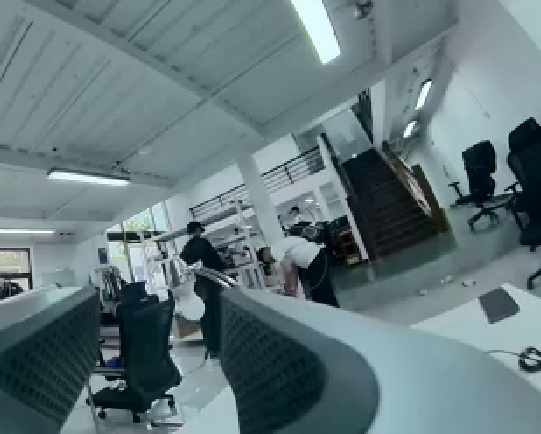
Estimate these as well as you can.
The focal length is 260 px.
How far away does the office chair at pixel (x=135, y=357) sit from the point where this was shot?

Approximately 1.45 meters.

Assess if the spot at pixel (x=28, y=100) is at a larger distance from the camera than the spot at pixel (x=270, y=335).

Yes.

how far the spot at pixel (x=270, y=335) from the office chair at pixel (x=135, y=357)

Approximately 1.78 meters.

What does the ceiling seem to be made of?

Ribbed or corrugated metal panels

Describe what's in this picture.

A tilted view of a bright, high-ceilinged workspace with black office chairs, people standing near shelves, and a dark staircase leading to an upper level.

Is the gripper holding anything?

No, the gripper doesn't appear to be holding anything.

